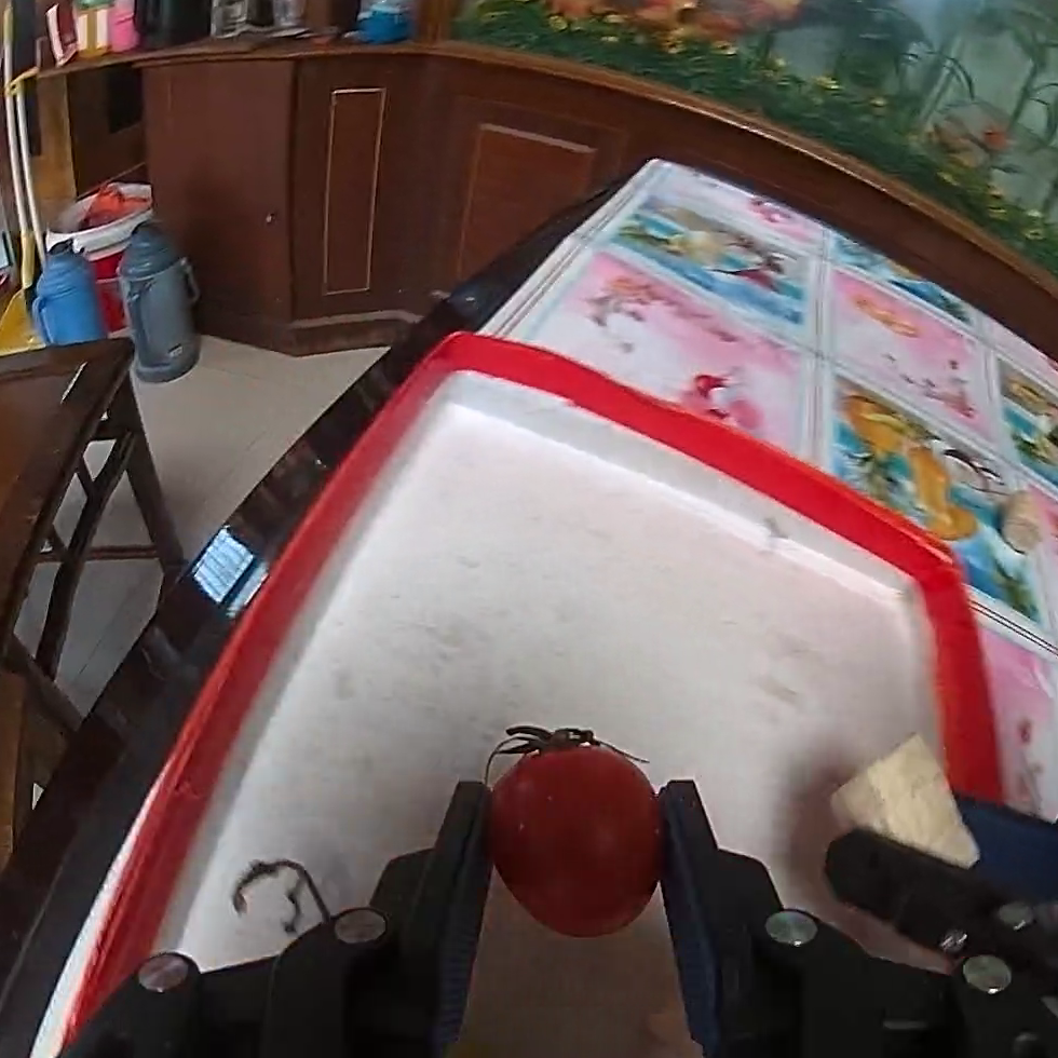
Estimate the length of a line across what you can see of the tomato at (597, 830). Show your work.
Physical size: about 2.9 cm
Opposite edges: (489, 833), (662, 829)
Size in pixels = sqrt((662 - 489)^2 + (833 - 829)^2) = 173 px
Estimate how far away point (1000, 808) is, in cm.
13.3
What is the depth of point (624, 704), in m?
0.174
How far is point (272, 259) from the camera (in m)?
1.110
